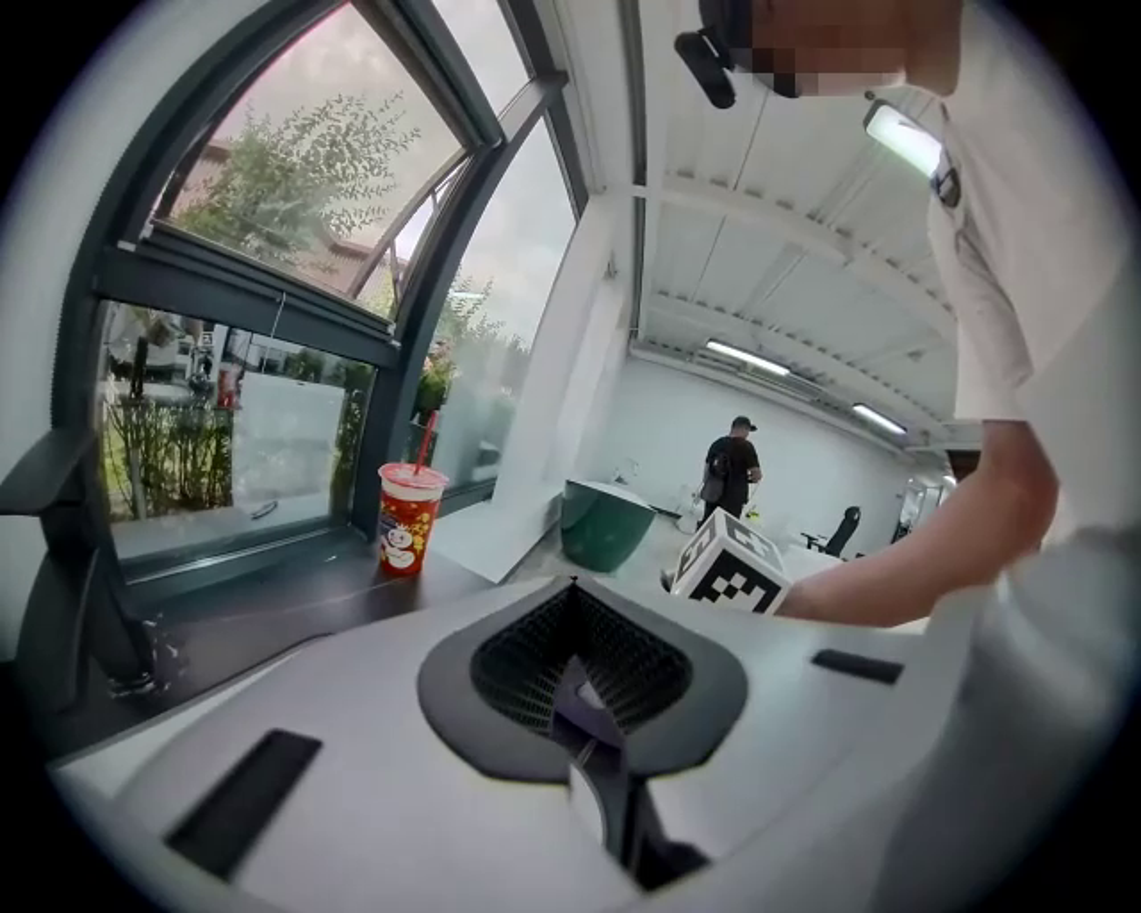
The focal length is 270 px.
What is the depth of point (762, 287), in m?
2.17
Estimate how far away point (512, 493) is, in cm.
155.7
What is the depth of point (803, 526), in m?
3.88
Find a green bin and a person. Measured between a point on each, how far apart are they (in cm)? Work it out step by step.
Green bin: pixel (605, 523), depth: about 190.6 cm
Person: pixel (730, 471), depth: about 232.3 cm
Difference in the image plane: about 129.5 cm
Depth difference = 232.3 - 190.6 = 41.7 cm
Straight-line distance = sqrt(difference in the image plane^2 + depth difference^2) = sqrt(129.5^2 + 41.7^2) = 136.0 cm
